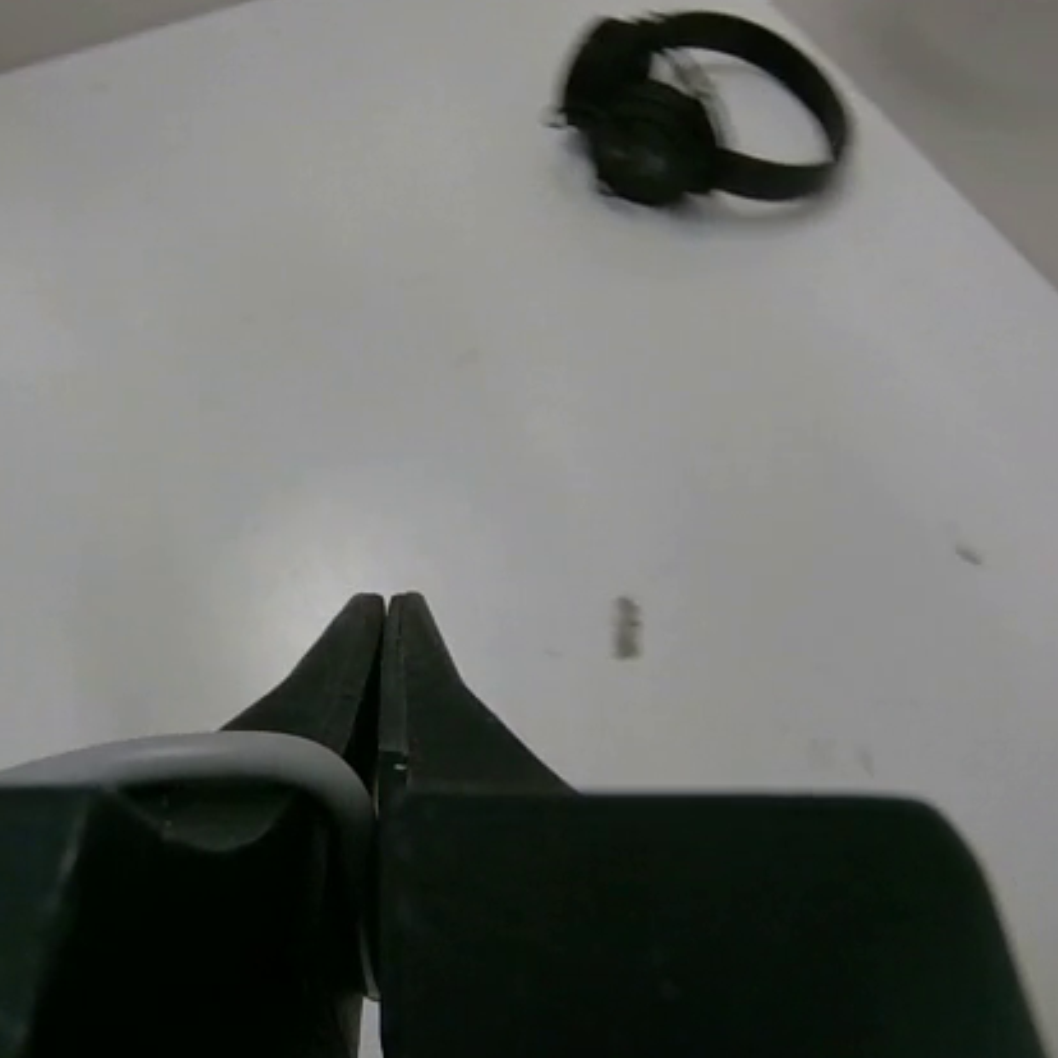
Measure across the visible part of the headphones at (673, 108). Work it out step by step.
Physical size ~ 17.4 cm
Edges: (560, 113), (839, 102)
Size in pixels = sqrt((839 - 560)**2 + (113 - 102)**2) = 279 px
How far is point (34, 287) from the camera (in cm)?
59.4
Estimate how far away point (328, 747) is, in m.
0.088
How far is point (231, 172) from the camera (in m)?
0.634
